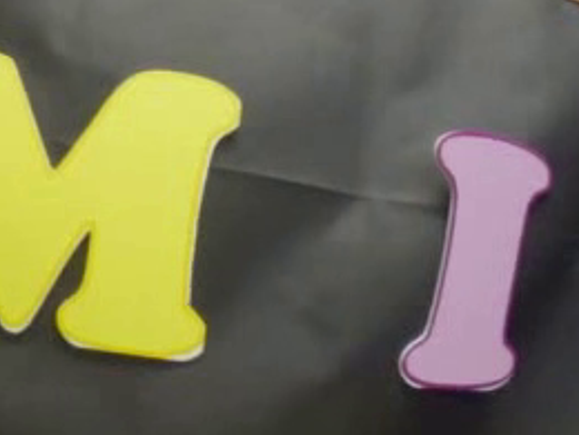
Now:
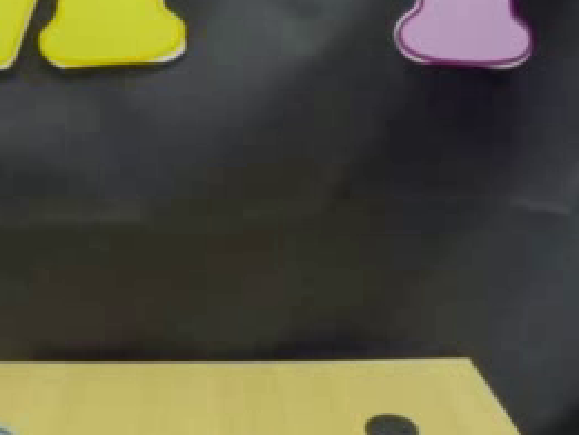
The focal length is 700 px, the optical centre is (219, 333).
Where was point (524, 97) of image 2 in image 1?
[497, 407]
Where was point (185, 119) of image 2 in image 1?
[189, 419]
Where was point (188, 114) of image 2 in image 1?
[192, 415]
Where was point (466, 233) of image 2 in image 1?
out of view
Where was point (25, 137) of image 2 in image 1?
[24, 406]
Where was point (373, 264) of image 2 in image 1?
out of view
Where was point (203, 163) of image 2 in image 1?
out of view
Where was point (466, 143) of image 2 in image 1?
out of view
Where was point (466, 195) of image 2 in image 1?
out of view
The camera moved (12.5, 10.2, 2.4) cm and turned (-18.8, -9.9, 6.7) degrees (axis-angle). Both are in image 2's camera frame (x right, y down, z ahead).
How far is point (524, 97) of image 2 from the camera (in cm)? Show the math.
Same point in image 1: (497, 407)
Lens distortion: too large to triangulate
Depth by eye ~ 67.0 cm
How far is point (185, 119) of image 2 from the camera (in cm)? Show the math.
Same point in image 1: (189, 419)
Lens distortion: too large to triangulate
Depth by eye ~ 67.3 cm
